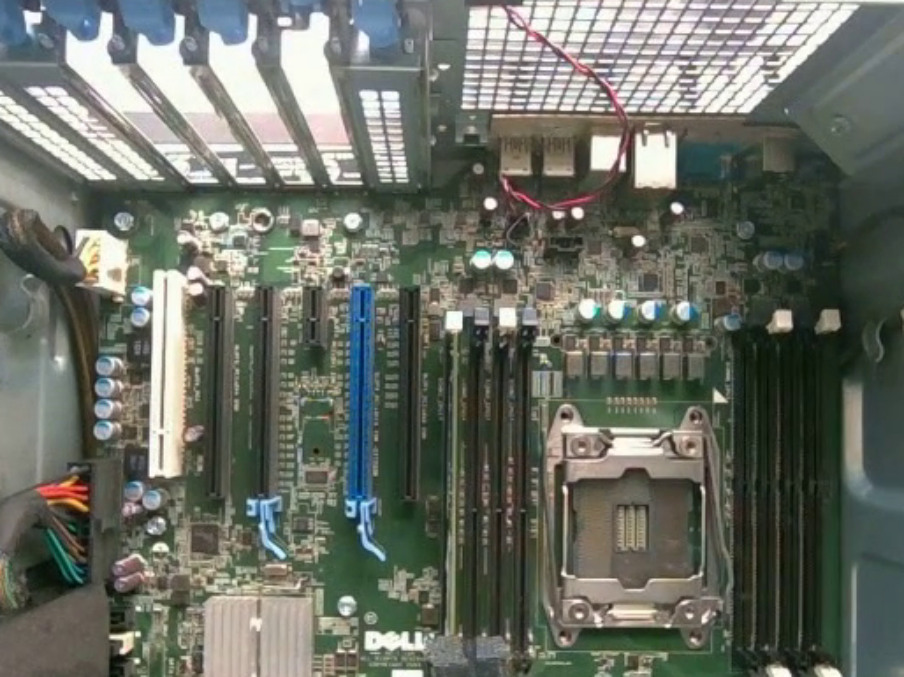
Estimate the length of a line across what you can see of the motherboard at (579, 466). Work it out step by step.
Physical size ~ 30.5 cm
Endpoints: (125, 466), (834, 466)
Size in pixels = 834 - 125 = 709 px
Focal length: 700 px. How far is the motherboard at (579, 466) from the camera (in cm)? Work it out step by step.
Distance from the camera = focal length * physical size / size in pixels = 700 * 30.5 / 709 = 30.1 cm
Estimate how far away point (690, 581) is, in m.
0.291
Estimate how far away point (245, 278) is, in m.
0.301
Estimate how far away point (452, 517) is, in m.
0.289
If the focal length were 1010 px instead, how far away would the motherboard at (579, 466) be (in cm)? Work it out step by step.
Distance from the camera = focal length * physical size / size in pixels = 1010 * 30.5 / 709 = 43.4 cm
